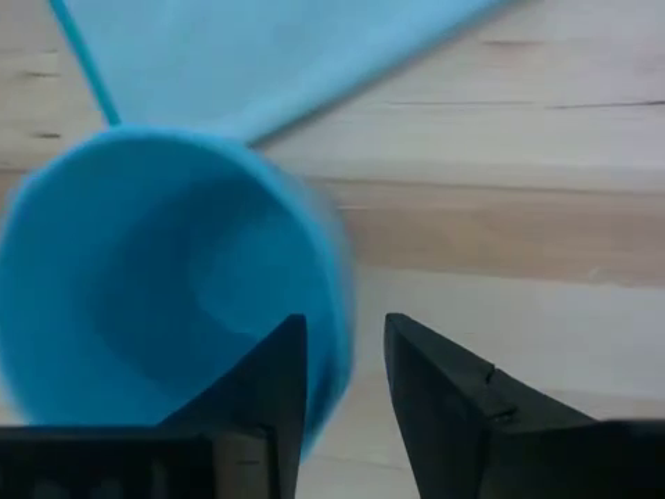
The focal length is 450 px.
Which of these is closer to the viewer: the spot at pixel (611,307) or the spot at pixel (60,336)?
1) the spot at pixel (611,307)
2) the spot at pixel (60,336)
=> 2
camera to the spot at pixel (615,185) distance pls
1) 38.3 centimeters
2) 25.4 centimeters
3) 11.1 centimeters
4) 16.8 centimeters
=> 4
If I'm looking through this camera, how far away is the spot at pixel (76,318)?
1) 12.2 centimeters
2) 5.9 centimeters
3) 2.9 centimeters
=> 1
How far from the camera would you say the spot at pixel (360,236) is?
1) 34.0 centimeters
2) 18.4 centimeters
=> 2
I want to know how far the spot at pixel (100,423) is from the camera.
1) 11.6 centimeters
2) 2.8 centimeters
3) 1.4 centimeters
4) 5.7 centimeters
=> 1
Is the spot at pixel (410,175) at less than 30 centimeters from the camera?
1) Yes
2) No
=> 1
